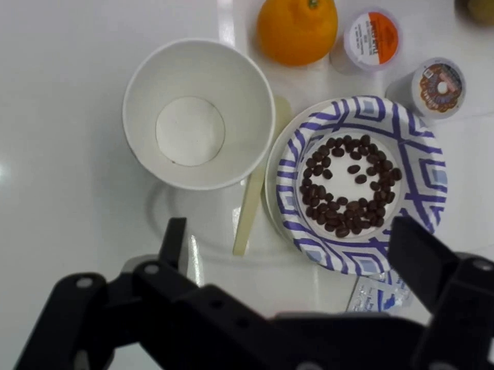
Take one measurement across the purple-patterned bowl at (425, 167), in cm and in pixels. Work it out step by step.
Real span ≈ 15.0 cm
Opposite edges: (328, 269), (385, 98)
Span in pixels = √((385 − 328)² + (269 − 98)²) = 180 px
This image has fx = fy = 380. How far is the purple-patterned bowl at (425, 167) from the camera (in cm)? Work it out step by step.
Distance = focal length × real span / span in pixels = 380 × 15.0 / 180 = 31.7 cm
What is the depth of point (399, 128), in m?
0.326
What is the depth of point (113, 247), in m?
0.327
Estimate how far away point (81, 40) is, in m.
0.311
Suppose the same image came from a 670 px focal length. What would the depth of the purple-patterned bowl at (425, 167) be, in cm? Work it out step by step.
Distance = focal length × real span / span in pixels = 670 × 15.0 / 180 = 55.8 cm
